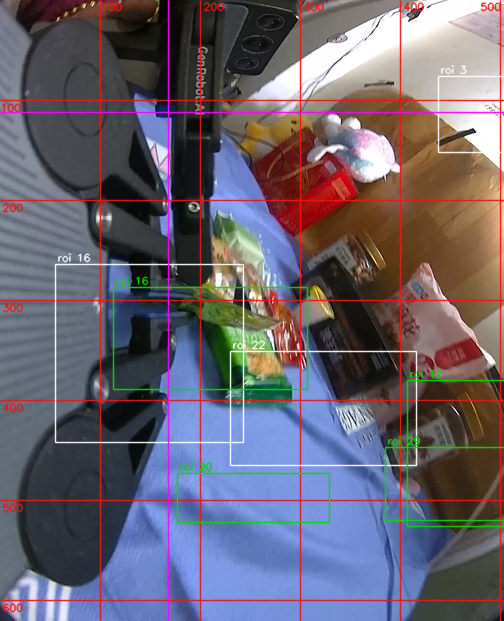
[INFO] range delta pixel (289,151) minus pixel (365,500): 39.1 cm
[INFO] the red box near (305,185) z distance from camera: 58.2 cm
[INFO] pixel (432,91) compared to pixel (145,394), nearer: pixel (145,394)
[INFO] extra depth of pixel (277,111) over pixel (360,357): 50.5 cm
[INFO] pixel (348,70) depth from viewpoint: 73.6 cm
